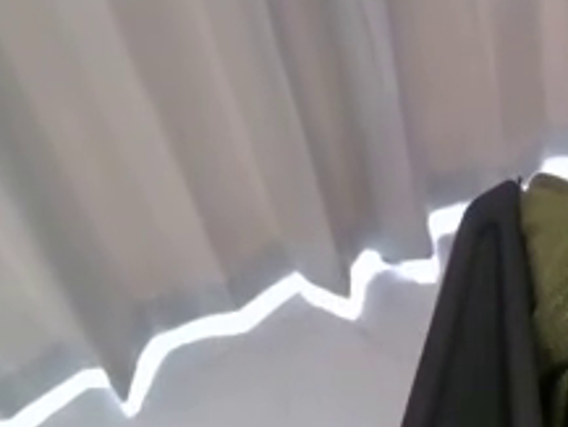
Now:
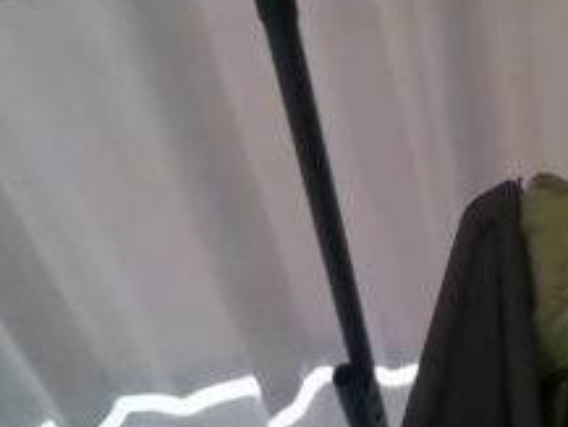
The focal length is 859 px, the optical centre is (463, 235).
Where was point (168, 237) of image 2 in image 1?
out of view
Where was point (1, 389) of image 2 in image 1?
out of view
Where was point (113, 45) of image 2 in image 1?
out of view
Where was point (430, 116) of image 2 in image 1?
out of view
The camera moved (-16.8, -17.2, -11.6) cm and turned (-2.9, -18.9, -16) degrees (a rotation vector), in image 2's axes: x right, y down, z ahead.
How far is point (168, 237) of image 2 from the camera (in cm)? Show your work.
Same point in image 1: out of view, so can't triangulate
Depth: about 137.3 cm
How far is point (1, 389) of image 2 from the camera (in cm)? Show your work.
Same point in image 1: out of view, so can't triangulate
Depth: about 151.0 cm
